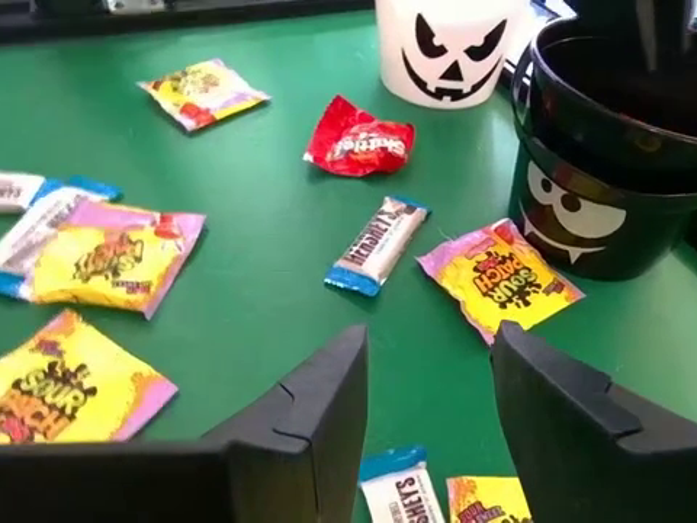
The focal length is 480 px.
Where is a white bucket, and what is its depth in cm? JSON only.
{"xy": [443, 35], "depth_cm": 37.2}
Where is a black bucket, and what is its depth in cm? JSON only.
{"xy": [691, 143], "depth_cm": 21.1}
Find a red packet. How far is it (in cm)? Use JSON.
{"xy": [359, 144], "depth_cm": 35.8}
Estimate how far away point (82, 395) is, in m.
0.217
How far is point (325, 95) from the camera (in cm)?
42.8
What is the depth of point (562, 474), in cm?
7.2
